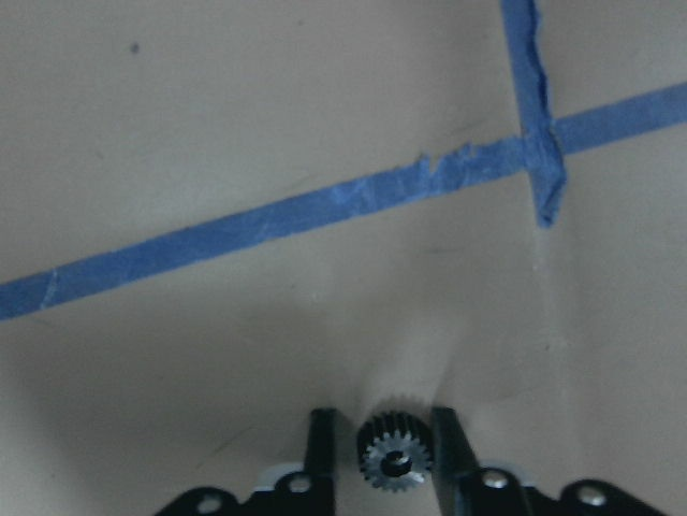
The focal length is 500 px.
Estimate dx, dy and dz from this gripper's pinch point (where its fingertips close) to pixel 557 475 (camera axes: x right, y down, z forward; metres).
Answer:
(0.057, 0.013, 0.002)

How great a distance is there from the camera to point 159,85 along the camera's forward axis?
0.409 ft

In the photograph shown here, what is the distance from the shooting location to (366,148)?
13.1 cm

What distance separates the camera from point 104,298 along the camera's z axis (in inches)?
5.50

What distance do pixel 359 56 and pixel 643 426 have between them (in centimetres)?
14.3

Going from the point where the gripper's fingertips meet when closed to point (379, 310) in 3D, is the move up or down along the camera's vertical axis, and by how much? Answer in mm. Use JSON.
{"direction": "up", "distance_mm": 43}

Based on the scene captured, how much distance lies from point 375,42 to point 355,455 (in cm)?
11.9

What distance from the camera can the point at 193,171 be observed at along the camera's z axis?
0.429 ft

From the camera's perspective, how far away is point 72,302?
0.140 meters

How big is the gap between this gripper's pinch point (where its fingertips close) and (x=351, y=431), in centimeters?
1.3

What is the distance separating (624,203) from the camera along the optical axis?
0.451ft

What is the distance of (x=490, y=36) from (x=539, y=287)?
7.0 cm

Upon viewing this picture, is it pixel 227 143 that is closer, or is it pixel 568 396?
pixel 227 143

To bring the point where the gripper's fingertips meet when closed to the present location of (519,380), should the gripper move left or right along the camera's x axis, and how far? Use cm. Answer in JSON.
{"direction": "right", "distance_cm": 4.0}

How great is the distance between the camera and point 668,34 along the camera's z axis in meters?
0.126

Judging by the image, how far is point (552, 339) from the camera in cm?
14.8

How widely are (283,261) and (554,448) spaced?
105 mm

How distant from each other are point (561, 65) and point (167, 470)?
0.536 feet

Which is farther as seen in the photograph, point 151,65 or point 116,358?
point 116,358

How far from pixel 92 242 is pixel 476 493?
11.5 cm

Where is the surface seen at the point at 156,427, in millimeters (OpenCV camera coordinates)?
(-58, 51, 152)

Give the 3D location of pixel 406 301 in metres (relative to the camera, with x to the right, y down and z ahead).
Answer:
(0.017, 0.012, 0.143)

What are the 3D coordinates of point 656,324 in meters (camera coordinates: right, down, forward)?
(0.093, 0.019, 0.148)

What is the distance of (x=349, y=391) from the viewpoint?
151mm
